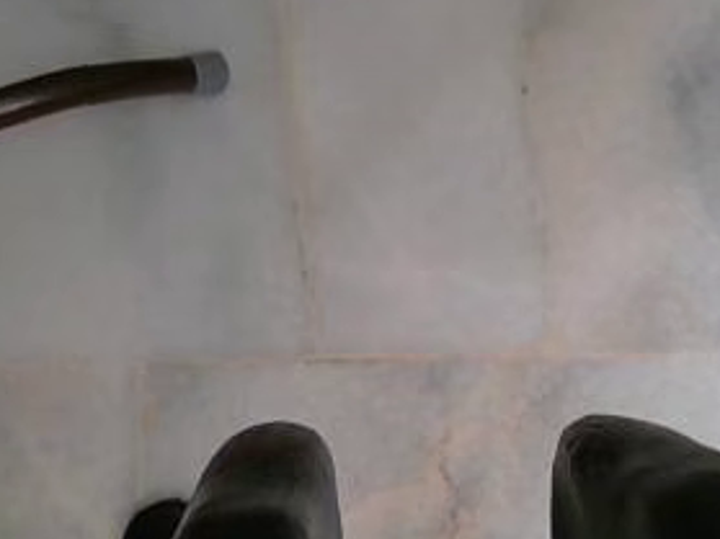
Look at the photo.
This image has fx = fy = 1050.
Estimate the true distance between the spot at pixel [543, 328] and the pale marble floor at pixel [672, 88]. Answer in a sentence. The 3D distance between the spot at pixel [543, 328] and the pale marble floor at pixel [672, 88] comes to 181mm.
is the pale marble floor at pixel [672, 88] further away than 1000mm from cam no
How far from the camera would you say the spot at pixel [383, 174] is? Tell me briefly. The spot at pixel [383, 174] is at a depth of 694mm.
how far is it the spot at pixel [357, 447] to the spot at pixel [267, 199]
Answer in a sentence. The spot at pixel [357, 447] and the spot at pixel [267, 199] sit about 173mm from each other.
How distant is the spot at pixel [336, 362] from the spot at pixel [638, 184]? Answer in a sentence. Between the spot at pixel [638, 184] and the spot at pixel [336, 362], the distance is 228mm.
How far away does the spot at pixel [527, 362] sit from the point where this was shot? Answer in a sentence. The camera is separated from the spot at pixel [527, 362] by 669mm.
